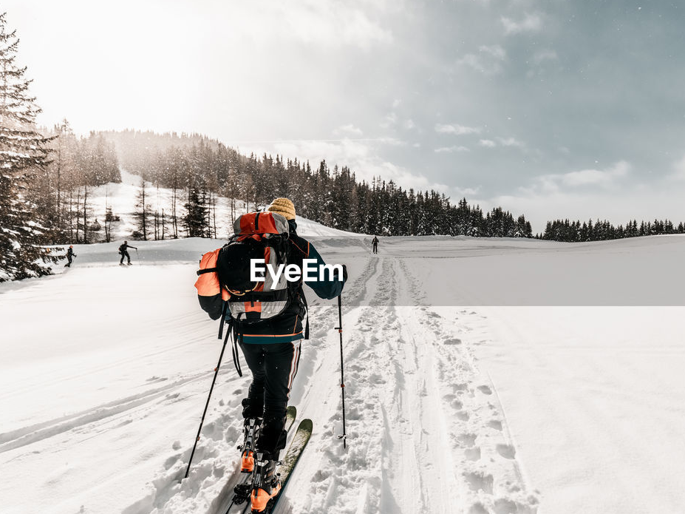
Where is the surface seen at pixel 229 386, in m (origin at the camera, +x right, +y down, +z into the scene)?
(-1.64, 1.93, 5.16)

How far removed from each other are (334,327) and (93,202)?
314 ft

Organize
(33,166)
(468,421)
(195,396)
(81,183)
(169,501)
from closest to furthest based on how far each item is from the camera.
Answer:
(169,501) < (468,421) < (195,396) < (33,166) < (81,183)

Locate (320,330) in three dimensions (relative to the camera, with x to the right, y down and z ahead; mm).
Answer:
(-459, 1676, 7776)

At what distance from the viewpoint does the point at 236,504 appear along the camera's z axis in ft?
9.76

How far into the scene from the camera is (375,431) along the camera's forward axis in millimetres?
3906

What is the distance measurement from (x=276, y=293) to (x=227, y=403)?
8.13 feet

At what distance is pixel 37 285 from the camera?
15.8 metres

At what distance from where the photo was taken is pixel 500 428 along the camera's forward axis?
12.6 ft

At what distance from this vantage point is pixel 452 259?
2431cm

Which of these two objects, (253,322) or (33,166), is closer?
(253,322)

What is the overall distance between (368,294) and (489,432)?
823 centimetres

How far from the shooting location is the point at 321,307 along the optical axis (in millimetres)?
10012

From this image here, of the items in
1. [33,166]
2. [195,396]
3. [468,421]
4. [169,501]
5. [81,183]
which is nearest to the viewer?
[169,501]

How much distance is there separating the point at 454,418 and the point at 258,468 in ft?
8.07

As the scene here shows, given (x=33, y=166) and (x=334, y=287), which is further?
(x=33, y=166)

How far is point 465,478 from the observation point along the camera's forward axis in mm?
3143

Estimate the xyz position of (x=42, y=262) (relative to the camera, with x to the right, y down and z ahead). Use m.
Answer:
(-16.07, 0.35, 19.97)

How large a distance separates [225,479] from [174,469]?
1.82 ft

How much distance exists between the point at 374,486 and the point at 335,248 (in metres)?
36.3

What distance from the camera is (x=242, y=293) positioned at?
3000mm

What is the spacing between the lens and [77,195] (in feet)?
248
